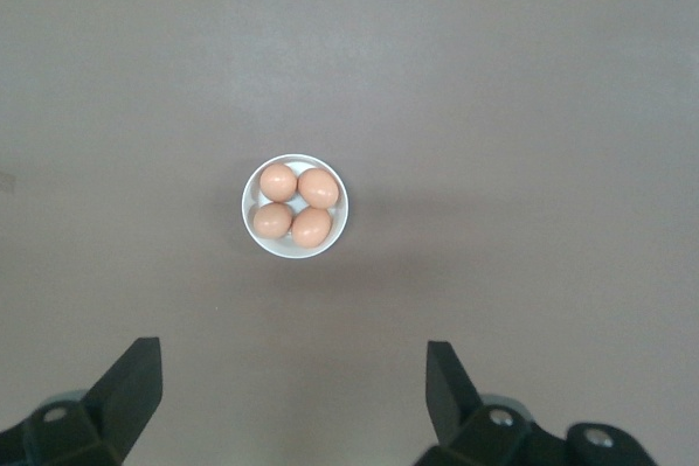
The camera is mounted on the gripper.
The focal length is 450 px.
**Question:** tool tip to the white bowl at (249,211), distance please
**Answer:** That's about 0.372 m.

